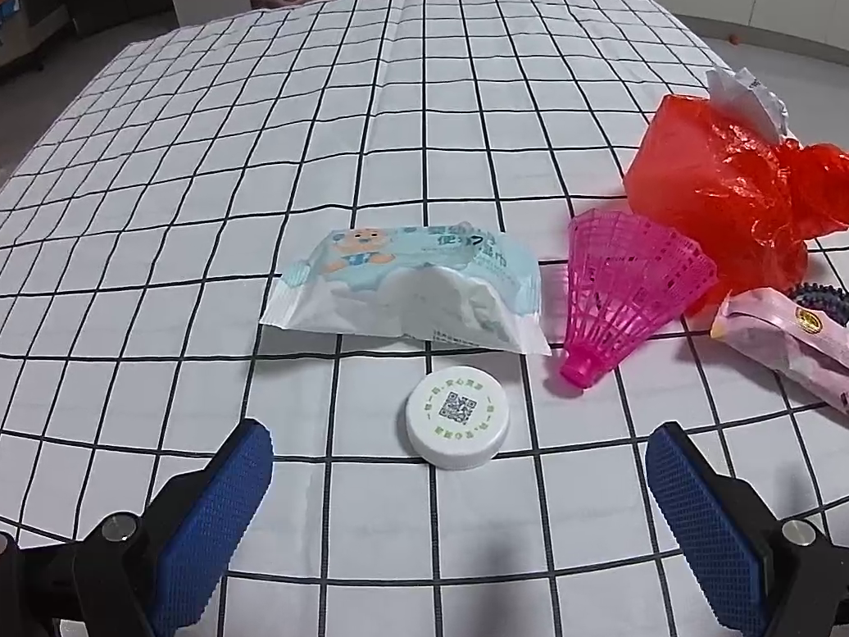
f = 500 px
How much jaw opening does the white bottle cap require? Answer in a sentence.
The width of the white bottle cap is 3.7 cm.
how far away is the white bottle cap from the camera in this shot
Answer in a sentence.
The distance between the lens and the white bottle cap is 18.0 cm.
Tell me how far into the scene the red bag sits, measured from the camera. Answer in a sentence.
Looking through the camera, the red bag is about 17.9 cm away.
